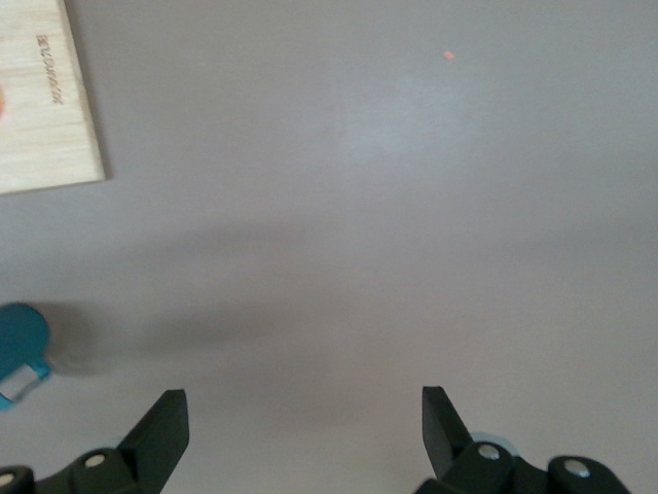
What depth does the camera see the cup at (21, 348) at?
~43.7 centimetres.
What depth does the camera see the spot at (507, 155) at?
~48.6 centimetres.
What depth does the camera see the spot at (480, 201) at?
~49.4 centimetres.
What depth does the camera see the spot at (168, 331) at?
~49.7 centimetres.
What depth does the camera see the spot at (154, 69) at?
~44.3 centimetres.
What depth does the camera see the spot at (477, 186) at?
~49.1 centimetres.
